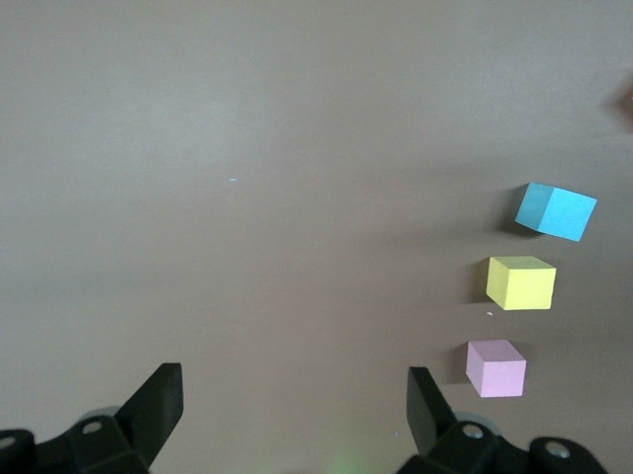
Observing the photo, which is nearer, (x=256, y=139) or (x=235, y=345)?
(x=256, y=139)

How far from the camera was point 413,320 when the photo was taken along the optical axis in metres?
0.589

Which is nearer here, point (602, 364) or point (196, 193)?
point (196, 193)

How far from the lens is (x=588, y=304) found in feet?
1.907

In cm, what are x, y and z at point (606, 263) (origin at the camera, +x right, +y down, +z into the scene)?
(42.8, 3.3, 56.7)

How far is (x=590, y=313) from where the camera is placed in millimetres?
585

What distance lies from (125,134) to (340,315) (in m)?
0.404

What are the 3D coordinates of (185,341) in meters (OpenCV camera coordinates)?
(-0.211, 0.157, 0.600)

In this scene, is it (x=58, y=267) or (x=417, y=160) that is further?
(x=58, y=267)

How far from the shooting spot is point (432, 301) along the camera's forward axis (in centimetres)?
58.2

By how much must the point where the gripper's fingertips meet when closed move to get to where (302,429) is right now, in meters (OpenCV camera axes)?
(-0.019, 0.251, 0.472)

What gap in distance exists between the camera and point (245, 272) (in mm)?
573

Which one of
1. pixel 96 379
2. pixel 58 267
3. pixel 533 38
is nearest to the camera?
pixel 533 38

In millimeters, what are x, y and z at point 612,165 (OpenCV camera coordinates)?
(412, -107, 533)

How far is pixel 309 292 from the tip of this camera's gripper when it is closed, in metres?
0.416

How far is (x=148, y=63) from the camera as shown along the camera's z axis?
0.505 meters

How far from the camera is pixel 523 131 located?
52.3 centimetres

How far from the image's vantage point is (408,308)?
585mm

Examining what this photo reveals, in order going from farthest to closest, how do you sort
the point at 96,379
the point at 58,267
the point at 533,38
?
the point at 96,379, the point at 58,267, the point at 533,38

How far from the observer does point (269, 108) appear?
518mm

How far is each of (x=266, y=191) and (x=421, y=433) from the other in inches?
17.72

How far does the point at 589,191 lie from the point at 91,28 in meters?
0.716

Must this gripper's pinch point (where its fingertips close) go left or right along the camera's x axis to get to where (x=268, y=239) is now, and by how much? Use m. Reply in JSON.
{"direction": "left", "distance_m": 0.064}

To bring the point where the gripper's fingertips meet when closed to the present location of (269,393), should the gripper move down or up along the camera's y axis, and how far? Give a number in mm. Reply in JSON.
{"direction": "down", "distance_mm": 185}

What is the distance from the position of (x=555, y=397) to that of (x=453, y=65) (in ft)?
1.778

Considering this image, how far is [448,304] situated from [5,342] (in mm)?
698

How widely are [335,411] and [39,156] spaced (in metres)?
0.588
